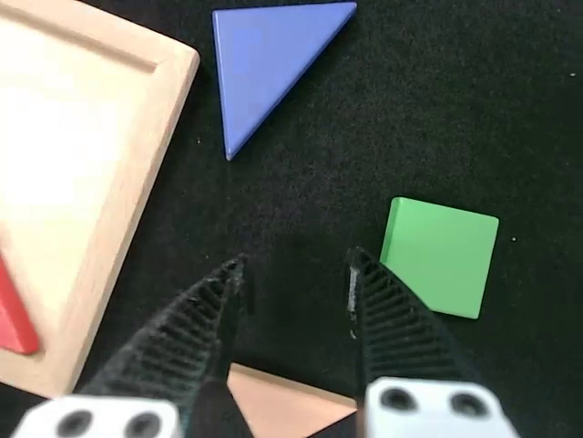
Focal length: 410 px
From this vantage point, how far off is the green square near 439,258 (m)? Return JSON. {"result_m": 0.139}
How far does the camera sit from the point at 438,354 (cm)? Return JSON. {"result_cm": 8.8}
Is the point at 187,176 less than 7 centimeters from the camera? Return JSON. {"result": false}
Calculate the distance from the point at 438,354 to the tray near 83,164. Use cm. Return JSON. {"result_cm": 12.4}
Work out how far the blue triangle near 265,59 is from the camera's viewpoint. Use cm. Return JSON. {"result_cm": 13.6}
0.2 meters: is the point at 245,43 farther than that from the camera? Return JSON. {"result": false}
